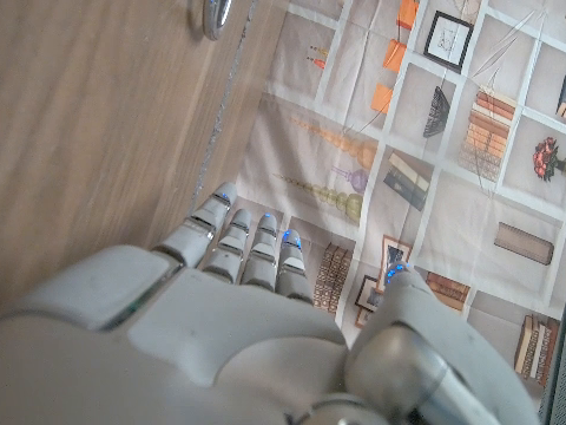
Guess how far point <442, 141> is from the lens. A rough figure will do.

about 59 cm

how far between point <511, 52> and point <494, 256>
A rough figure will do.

about 44 cm

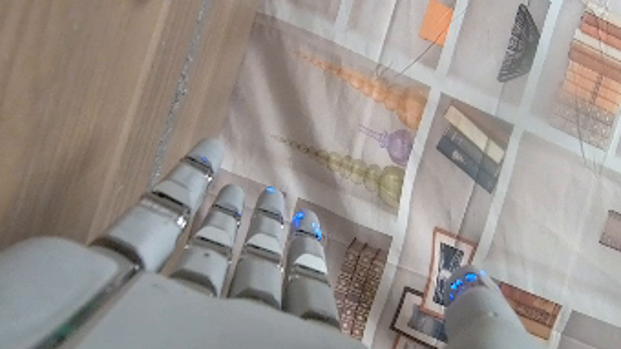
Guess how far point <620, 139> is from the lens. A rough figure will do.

about 64 cm

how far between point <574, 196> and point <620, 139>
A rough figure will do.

about 11 cm

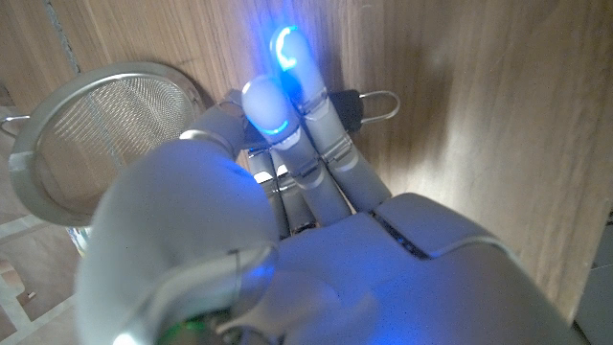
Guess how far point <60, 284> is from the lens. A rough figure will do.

about 43 cm

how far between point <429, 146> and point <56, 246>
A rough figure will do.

about 65 cm

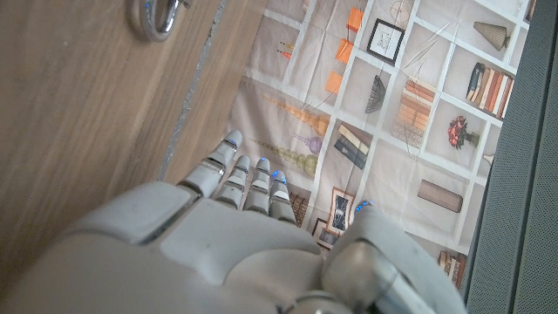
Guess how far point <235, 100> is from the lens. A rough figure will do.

about 53 cm

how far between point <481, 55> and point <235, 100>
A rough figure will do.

about 79 cm

